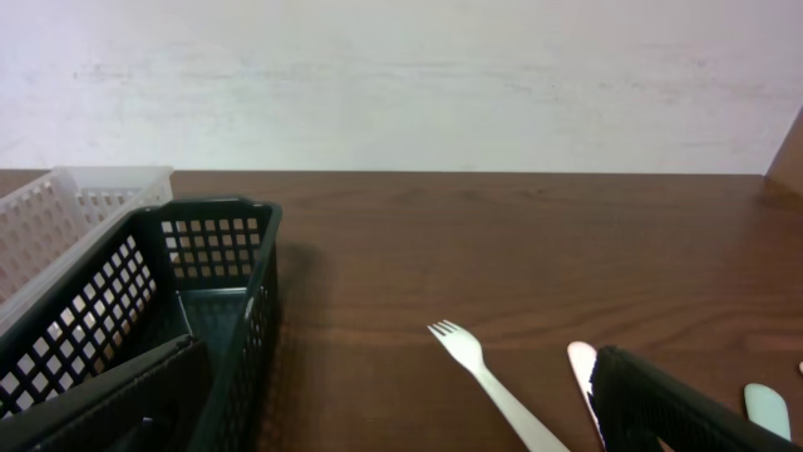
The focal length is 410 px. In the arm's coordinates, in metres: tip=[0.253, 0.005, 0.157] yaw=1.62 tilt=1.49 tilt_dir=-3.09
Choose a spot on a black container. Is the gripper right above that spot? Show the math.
Black container: pixel (188, 301)
Spot straight below the gripper: below the picture
Gap right in the picture ≈ -0.198 m
Gap up in the picture ≈ 0.219 m
Picture right, in the arm's axes = (cos(yaw), sin(yaw)) = (cos(1.62), sin(1.62)) = (-0.049, 0.999)
Picture up, in the arm's axes = (-sin(yaw), cos(yaw)) = (-0.999, -0.049)
Move = gap right × picture right + gap up × picture up = -0.198 × (-0.049, 0.999) + 0.219 × (-0.999, -0.049) = (-0.209, -0.209) m
Goal = tip + move = (0.253, 0.005) + (-0.209, -0.209) = (0.044, -0.204) m
Length of the move = √((-0.209)² + (-0.209)²) = 0.296 m
Lined up (within 0.02 m)? 0.296 ≥ 0.02, so no
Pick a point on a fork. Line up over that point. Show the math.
Fork: pixel (483, 369)
Spot straight below the gripper: below the picture
Gap right in the picture ≈ 0.054 m
Gap up in the picture ≈ 0.147 m
Picture right, in the arm's axes = (cos(yaw), sin(yaw)) = (cos(1.62), sin(1.62)) = (-0.049, 0.999)
Picture up, in the arm's axes = (-sin(yaw), cos(yaw)) = (-0.999, -0.049)
Move = gap right × picture right + gap up × picture up = 0.054 × (-0.049, 0.999) + 0.147 × (-0.999, -0.049) = (-0.149, 0.047) m
Goal = tip + move = (0.253, 0.005) + (-0.149, 0.047) = (0.104, 0.052) m
Length of the move = √((-0.149)² + 0.047²) = 0.156 m
Lined up already (within 0.02 m)? 0.156 ≥ 0.02, so no
